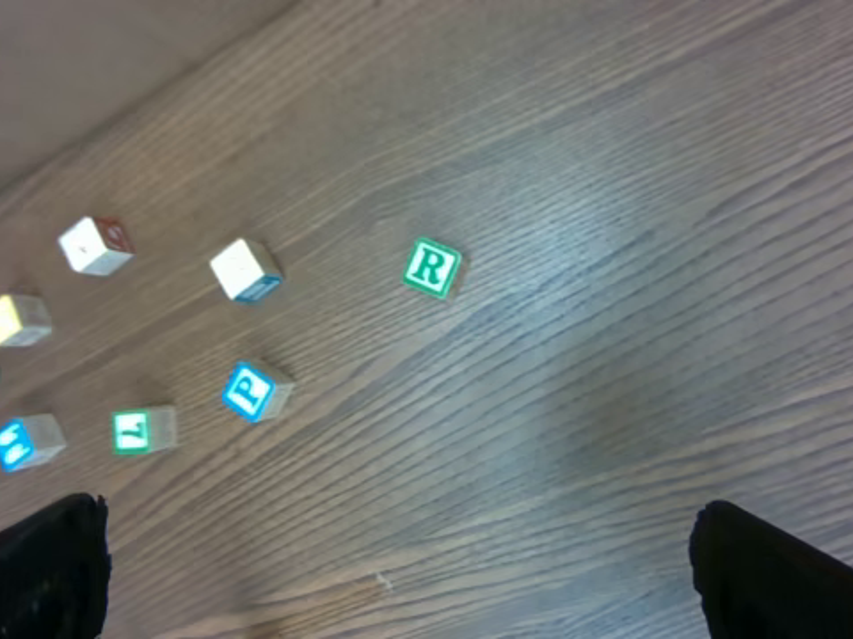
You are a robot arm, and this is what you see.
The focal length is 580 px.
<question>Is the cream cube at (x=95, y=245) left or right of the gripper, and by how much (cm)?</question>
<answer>Left by 22.8 centimetres</answer>
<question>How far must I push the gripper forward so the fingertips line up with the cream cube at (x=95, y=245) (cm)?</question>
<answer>Approx. 31.4 centimetres</answer>
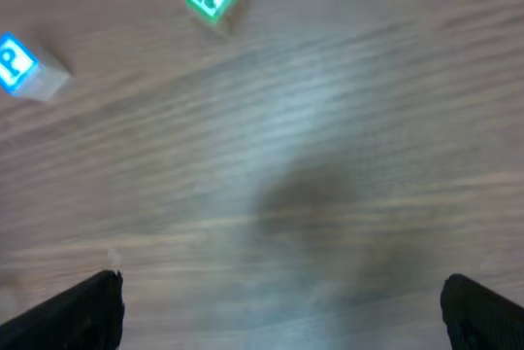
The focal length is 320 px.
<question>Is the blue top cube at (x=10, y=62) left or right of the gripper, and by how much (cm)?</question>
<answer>Left by 18.7 centimetres</answer>
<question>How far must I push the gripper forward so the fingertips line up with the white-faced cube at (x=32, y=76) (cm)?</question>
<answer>Approx. 14.4 centimetres</answer>
